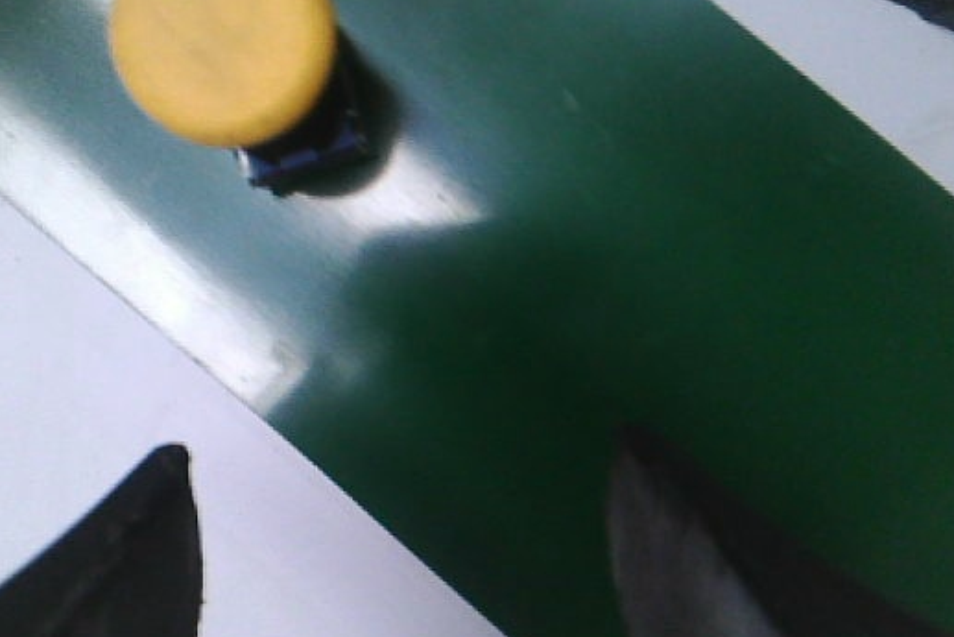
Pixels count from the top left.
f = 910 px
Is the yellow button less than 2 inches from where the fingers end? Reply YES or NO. NO
